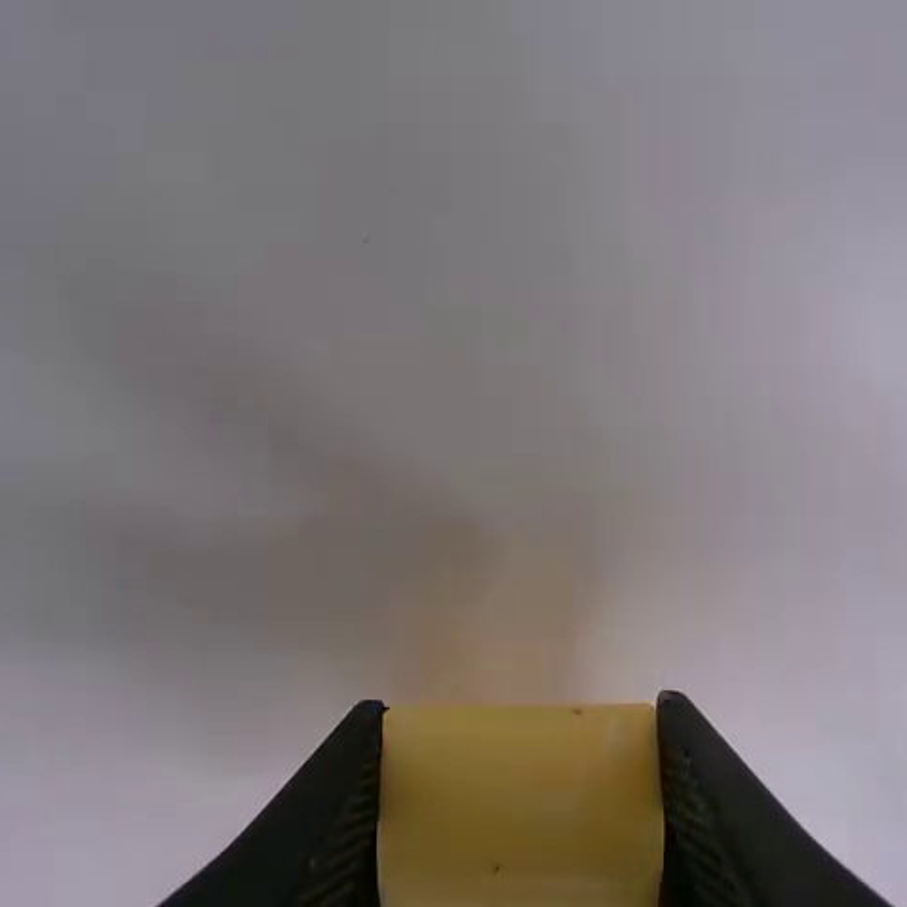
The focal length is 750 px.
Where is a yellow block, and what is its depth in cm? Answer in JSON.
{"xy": [518, 809], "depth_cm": 8.3}
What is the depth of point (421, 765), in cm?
8.4
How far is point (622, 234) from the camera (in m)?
0.084
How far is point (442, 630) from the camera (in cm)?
11.2
